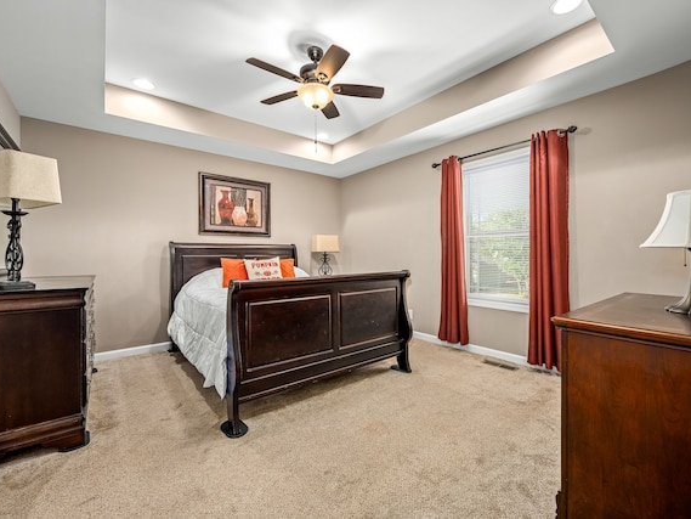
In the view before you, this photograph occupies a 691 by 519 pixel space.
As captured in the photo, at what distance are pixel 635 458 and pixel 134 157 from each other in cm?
484

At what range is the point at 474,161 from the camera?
3700 millimetres

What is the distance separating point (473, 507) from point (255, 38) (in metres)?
3.31

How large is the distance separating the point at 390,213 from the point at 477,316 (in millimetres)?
1915

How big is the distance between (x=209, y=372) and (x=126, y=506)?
956 millimetres

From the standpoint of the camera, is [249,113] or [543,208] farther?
[249,113]

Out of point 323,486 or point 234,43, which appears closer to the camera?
point 323,486

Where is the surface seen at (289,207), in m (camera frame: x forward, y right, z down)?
(5.16, -0.85, -0.82)

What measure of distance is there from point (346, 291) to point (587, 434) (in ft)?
6.38

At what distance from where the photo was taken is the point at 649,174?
2.45 metres

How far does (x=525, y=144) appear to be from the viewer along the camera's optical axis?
3.21 metres

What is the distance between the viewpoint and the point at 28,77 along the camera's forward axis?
2.69m

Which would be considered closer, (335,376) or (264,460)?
(264,460)

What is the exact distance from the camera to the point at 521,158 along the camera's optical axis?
3320 millimetres

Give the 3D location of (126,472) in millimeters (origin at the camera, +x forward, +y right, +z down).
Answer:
(1778, -1134, 1109)

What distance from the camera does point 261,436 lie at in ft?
6.82

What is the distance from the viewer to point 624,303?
151cm

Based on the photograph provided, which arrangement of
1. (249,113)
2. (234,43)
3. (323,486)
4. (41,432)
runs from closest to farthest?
(323,486)
(41,432)
(234,43)
(249,113)

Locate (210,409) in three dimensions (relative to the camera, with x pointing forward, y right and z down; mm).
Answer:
(2485, -988, 1105)

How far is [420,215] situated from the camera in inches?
170

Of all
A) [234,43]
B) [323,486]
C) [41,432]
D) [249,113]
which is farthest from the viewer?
[249,113]

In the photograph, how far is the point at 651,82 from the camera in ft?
7.98

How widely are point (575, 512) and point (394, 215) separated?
12.8ft
